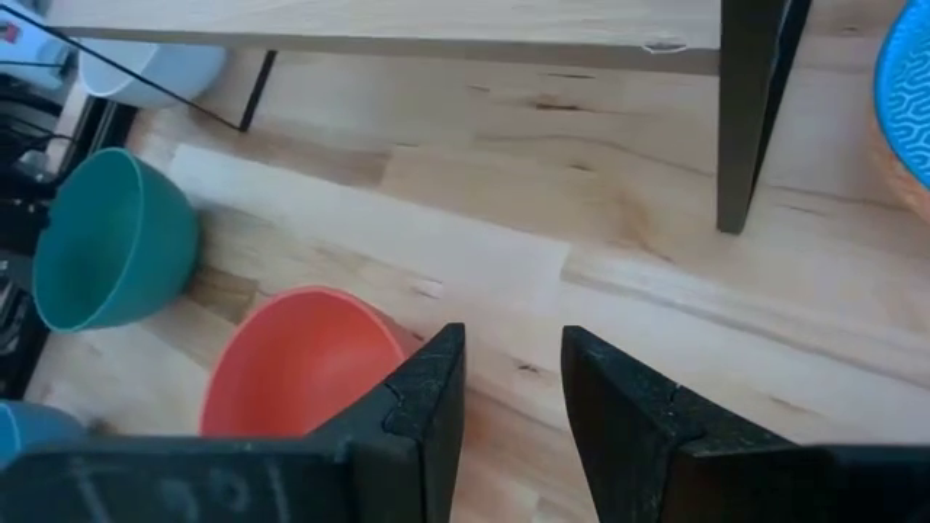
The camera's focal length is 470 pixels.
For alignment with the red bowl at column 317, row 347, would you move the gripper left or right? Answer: Left.
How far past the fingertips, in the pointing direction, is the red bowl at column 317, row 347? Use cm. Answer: 16.0 cm.
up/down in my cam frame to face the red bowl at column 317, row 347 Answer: Down.
